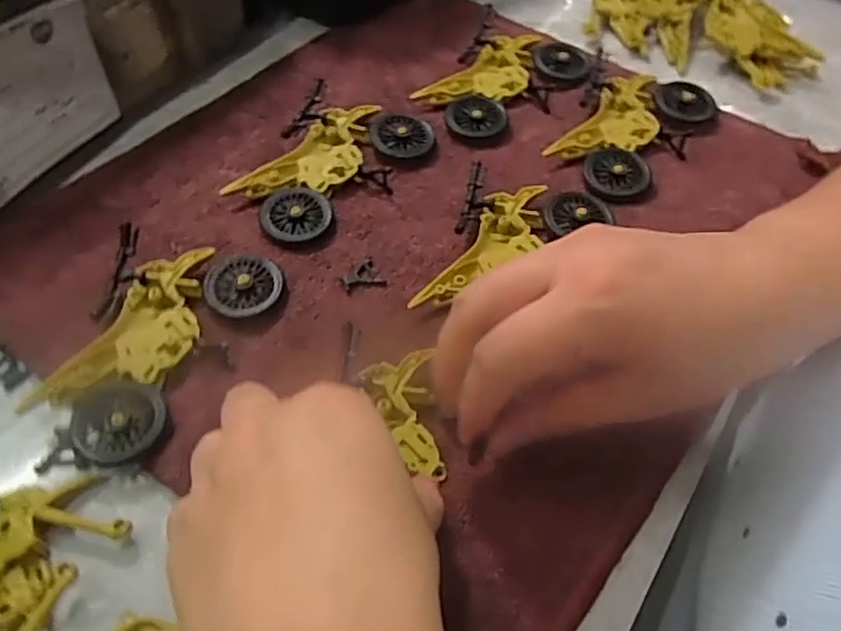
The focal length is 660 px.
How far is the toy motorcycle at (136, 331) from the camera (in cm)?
29.3
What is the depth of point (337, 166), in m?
0.359
